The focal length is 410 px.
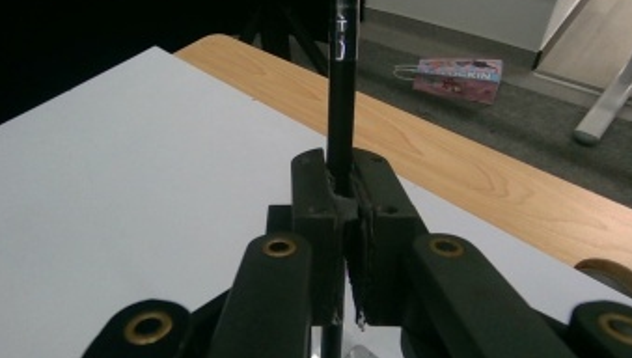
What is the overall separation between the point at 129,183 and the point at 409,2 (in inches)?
66.93

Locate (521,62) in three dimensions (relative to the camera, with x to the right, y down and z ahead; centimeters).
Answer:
(80.3, -45.8, 160.5)

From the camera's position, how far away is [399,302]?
0.262ft

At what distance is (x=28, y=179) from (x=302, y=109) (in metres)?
0.283

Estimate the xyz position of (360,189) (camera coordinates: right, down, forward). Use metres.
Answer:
(0.010, 0.002, 0.091)

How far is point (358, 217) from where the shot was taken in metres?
0.086

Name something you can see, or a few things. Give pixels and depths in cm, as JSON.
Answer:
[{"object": "thin black pen", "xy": [342, 45], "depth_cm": 9.4}]

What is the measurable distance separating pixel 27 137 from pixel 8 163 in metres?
0.039

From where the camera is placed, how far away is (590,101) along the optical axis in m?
1.457

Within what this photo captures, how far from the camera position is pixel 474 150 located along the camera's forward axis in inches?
15.68

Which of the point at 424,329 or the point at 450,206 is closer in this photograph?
the point at 424,329

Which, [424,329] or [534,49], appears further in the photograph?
[534,49]

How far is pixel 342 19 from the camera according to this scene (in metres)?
0.092

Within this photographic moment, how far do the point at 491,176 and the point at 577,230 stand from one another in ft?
0.257

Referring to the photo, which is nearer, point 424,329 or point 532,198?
point 424,329

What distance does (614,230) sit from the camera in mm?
329

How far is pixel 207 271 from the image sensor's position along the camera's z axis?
29.9 cm

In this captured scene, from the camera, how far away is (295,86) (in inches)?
19.18
